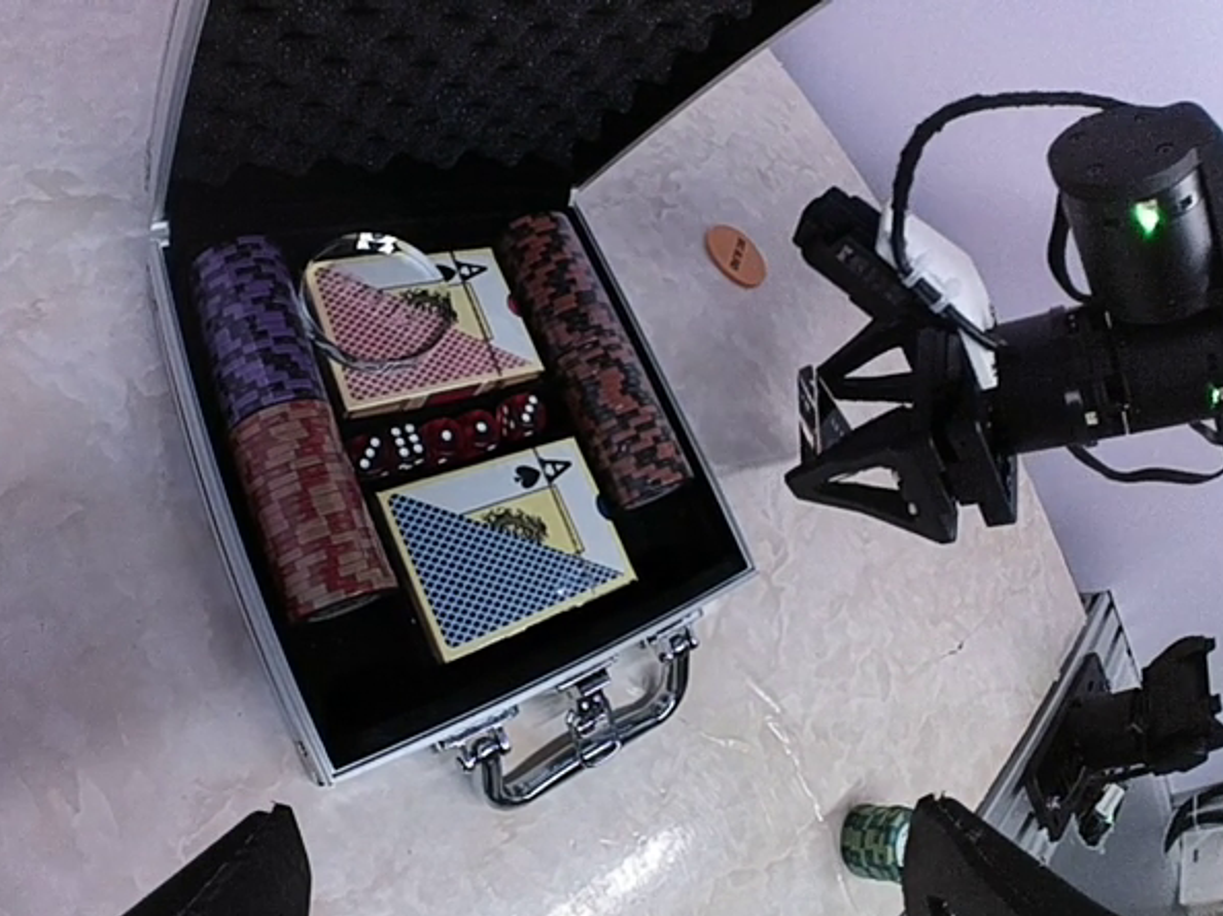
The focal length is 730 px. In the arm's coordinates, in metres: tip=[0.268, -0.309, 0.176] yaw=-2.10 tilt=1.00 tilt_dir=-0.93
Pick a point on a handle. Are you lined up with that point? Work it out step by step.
Handle: at (602, 729)
Going straight down, the gripper lands at: (349, 822)
Error right in the picture ≈ 0.093 m
Error up in the picture ≈ 0.038 m
Picture right, in the arm's axes = (cos(yaw), sin(yaw)) = (cos(-2.10), sin(-2.10)) = (-0.505, -0.863)
Picture up, in the arm's axes = (-sin(yaw), cos(yaw)) = (0.863, -0.505)
Move = error right × picture right + error up × picture up = 0.093 × (-0.505, -0.863) + 0.038 × (0.863, -0.505) = (-0.014, -0.099) m
Goal = tip + move = (0.268, -0.309) + (-0.014, -0.099) = (0.254, -0.408) m
Distance to move = √((-0.014)² + (-0.099)²) = 0.100 m
Lined up (within 0.02 m)? 0.100 ≥ 0.02, so no
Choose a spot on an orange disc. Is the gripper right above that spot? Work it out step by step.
Orange disc: at (736, 256)
Going straight down, the gripper lands at: (349, 822)
Error right in the picture ≈ 0.206 m
Error up in the picture ≈ 0.338 m
Picture right, in the arm's axes = (cos(yaw), sin(yaw)) = (cos(-2.10), sin(-2.10)) = (-0.505, -0.863)
Picture up, in the arm's axes = (-sin(yaw), cos(yaw)) = (0.863, -0.505)
Move = error right × picture right + error up × picture up = 0.206 × (-0.505, -0.863) + 0.338 × (0.863, -0.505) = (0.188, -0.348) m
Goal = tip + move = (0.268, -0.309) + (0.188, -0.348) = (0.456, -0.657) m
Distance to move = √(0.188² + (-0.348)²) = 0.396 m
Lined up (within 0.02 m)? 0.396 ≥ 0.02, so no
